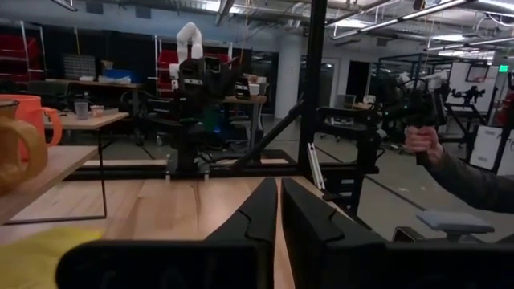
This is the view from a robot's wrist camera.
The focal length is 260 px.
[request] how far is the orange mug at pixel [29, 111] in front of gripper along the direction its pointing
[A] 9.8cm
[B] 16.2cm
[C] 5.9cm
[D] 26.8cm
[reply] D
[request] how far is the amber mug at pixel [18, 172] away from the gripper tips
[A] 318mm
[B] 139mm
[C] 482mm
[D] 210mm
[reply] A
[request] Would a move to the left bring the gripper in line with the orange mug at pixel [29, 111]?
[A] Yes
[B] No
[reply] A
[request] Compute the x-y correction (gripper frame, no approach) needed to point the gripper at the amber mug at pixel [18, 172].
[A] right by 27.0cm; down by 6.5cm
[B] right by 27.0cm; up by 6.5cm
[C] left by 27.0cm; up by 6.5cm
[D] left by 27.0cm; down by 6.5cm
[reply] D
